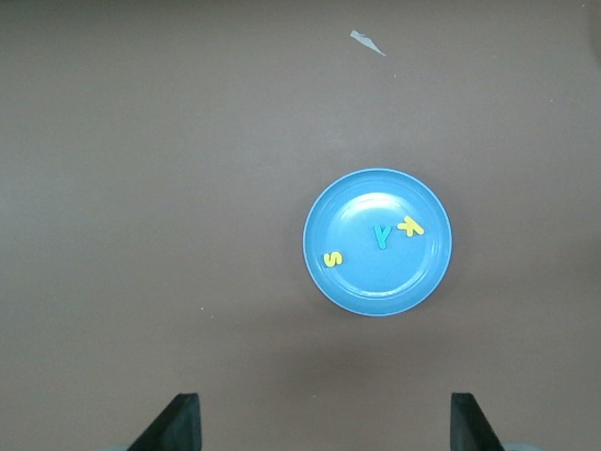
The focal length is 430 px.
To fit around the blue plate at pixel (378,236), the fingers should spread 8 inches.
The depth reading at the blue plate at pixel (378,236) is 23 inches.
